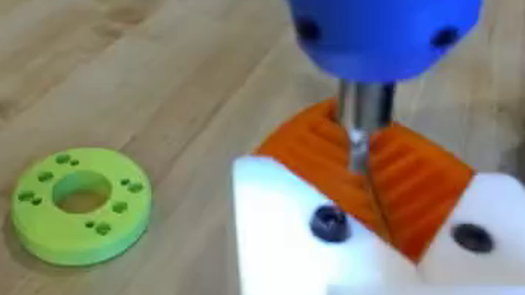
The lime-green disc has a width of 8.6cm.
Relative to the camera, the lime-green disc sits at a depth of 37.5cm.
